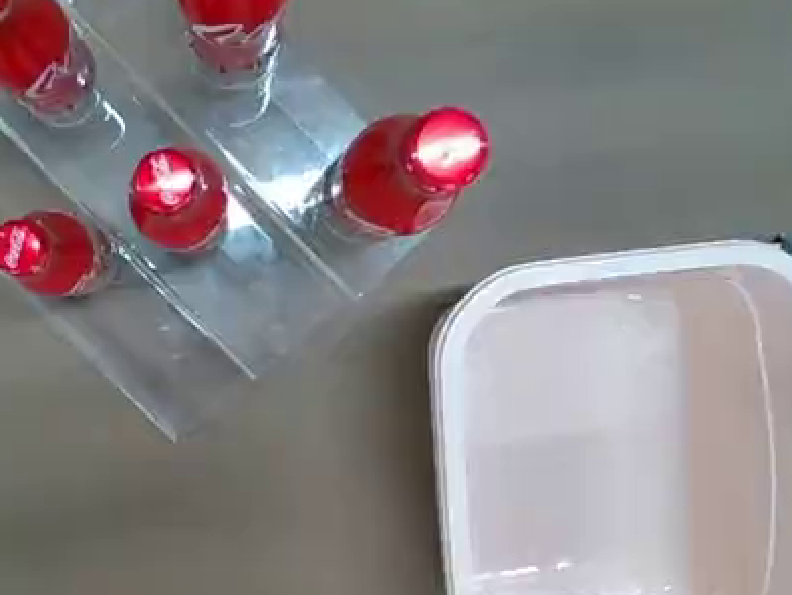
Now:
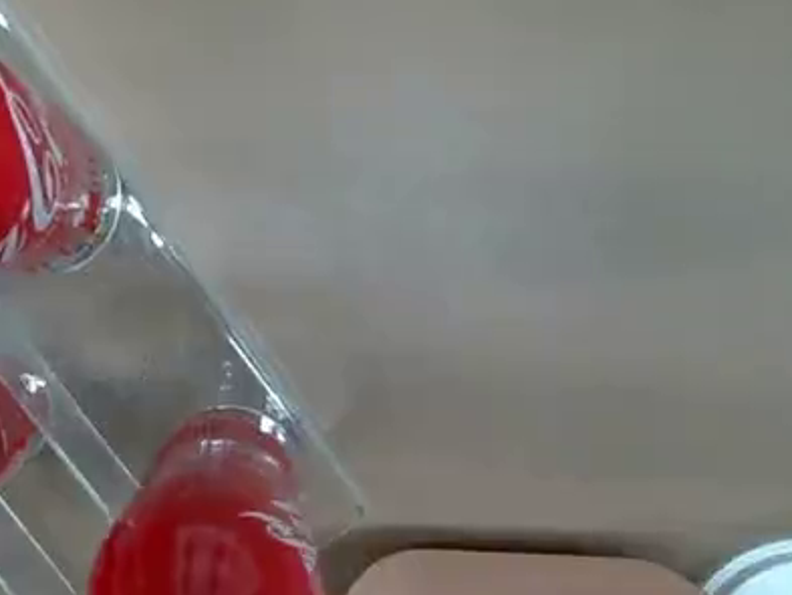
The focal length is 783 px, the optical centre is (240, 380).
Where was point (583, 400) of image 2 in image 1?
[575, 175]
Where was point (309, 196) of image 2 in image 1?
[365, 59]
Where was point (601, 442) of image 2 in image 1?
[592, 203]
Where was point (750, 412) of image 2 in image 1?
[693, 165]
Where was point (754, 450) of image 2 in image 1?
[700, 192]
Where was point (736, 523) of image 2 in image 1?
hidden
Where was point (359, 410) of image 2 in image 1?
hidden
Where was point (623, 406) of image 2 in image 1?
[604, 175]
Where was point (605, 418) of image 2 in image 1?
[592, 185]
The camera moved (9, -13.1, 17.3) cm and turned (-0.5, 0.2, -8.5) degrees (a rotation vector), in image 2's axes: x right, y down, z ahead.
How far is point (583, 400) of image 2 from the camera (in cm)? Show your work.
Match in image 1: (575, 175)
Lens distortion: small
Without the rotation = (575, 175) rotated by (0.5, -0.2, 8.5) degrees = (600, 220)
Parallax in y = 220 - 400 = -180 px
Pixels from centre = 220 - 380 = -160 px
Depth = (focal length · move down - pixels from centre · move ahead) / parallax = (783 · (-13.1) - (-160) · 17.3) / (-180) = (-10257.3 - (-2768)) / (-180) = -7489.3 / (-180) = 41.6 cm
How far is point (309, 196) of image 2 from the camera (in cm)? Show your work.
Match in image 1: (365, 59)
Lens distortion: small
Without the rotation = (365, 59) rotated by (0.5, -0.2, 8.5) degrees = (409, 73)
Parallax in y = 73 - 196 = -123 px
Pixels from centre = 73 - 380 = -307 px
Depth = (focal length · move down - pixels from centre · move ahead) / parallax = (783 · (-13.1) - (-307) · 17.3) / (-123) = (-10257.3 - (-5311.1)) / (-123) = -4946.2 / (-123) = 40.2 cm
